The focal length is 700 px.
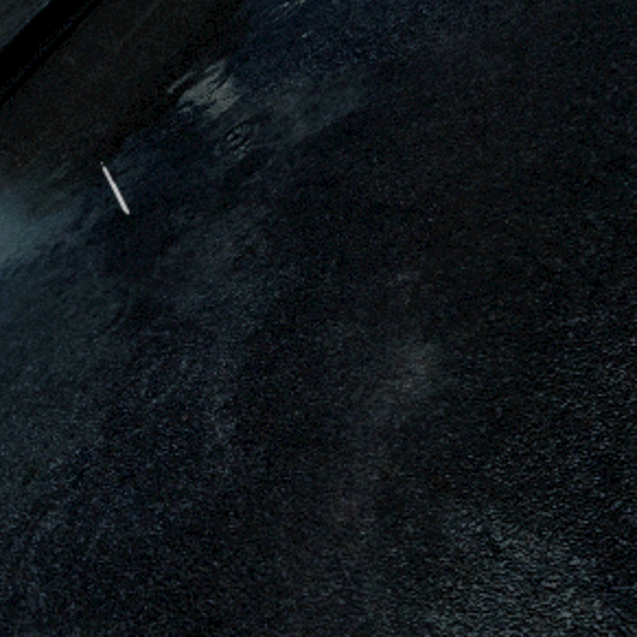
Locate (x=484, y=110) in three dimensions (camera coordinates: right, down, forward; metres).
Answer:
(0.59, -0.74, 2.35)

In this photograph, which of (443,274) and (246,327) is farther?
(246,327)

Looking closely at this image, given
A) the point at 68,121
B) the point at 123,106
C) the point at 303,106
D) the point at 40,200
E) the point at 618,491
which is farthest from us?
the point at 68,121

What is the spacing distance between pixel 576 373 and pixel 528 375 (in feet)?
0.37

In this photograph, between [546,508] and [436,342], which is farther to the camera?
[436,342]

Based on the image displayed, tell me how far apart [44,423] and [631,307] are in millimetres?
2083

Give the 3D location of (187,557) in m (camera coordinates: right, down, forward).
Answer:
(-0.33, 0.59, 1.92)

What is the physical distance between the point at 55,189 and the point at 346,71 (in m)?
2.09

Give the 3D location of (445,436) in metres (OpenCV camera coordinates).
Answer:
(0.30, 0.27, 1.67)

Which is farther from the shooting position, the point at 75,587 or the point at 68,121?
the point at 68,121

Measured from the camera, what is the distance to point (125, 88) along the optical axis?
15.9ft

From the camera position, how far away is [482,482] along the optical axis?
1546mm

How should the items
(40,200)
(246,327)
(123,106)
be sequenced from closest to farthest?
(246,327) < (40,200) < (123,106)

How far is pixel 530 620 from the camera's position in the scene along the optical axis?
4.38 feet

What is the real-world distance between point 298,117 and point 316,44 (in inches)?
25.9

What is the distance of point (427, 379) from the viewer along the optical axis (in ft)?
5.90

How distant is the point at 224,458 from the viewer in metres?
2.05

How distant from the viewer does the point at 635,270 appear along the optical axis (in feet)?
5.33

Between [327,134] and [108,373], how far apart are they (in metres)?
1.26

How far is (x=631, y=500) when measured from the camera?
1344mm

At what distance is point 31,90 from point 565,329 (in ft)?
20.0

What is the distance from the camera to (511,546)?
1432 millimetres

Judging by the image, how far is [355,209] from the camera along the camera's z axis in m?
2.43
